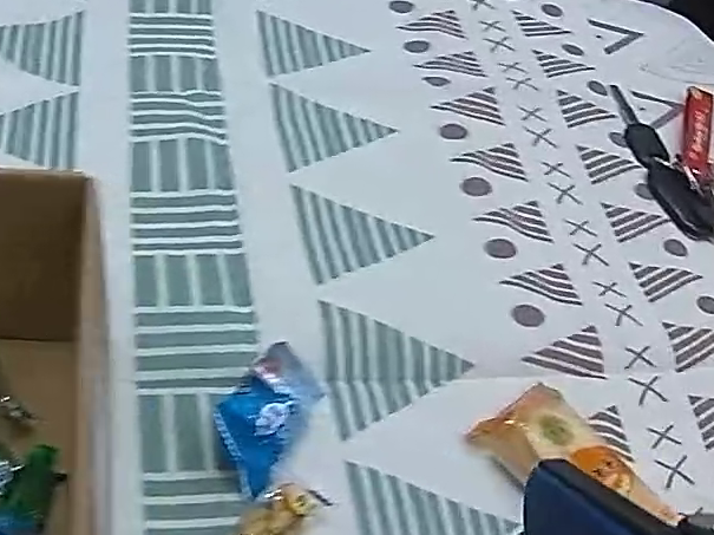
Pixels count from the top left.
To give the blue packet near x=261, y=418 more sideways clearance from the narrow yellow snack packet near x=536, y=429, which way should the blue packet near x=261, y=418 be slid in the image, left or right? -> left
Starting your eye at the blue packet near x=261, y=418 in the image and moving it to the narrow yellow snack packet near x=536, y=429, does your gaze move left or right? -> right
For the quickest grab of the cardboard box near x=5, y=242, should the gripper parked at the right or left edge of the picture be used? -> left
